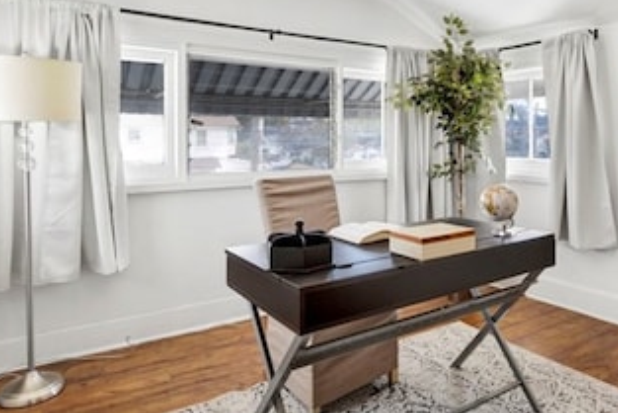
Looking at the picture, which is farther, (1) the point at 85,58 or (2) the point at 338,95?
(2) the point at 338,95

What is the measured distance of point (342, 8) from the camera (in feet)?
12.8

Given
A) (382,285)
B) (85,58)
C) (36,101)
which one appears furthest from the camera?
(85,58)

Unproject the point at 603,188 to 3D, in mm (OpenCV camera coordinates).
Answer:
(2113, -125, 3336)

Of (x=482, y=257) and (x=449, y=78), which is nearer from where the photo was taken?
(x=482, y=257)

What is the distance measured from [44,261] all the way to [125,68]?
1248 mm

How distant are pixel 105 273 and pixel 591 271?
328cm

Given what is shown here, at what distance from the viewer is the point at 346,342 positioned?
73.6 inches

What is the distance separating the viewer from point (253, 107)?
379 cm

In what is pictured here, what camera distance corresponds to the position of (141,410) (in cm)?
270

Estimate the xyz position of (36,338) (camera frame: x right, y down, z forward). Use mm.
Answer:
(-1497, 712, 3250)

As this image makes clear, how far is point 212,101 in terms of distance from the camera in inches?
143

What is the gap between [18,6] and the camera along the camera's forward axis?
2.91 metres

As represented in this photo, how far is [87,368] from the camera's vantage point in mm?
3179

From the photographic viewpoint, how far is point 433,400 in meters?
2.54

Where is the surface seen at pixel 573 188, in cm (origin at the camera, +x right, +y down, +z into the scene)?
(195, -13, 344)

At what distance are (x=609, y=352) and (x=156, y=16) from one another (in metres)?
3.51

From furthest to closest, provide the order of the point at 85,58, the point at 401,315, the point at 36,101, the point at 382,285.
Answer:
1. the point at 401,315
2. the point at 85,58
3. the point at 36,101
4. the point at 382,285

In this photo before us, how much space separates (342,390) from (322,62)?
2.45 metres

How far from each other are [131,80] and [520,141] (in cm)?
306

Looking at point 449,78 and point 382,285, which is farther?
point 449,78

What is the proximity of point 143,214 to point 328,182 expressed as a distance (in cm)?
139

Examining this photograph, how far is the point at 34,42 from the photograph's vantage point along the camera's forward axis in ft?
9.69
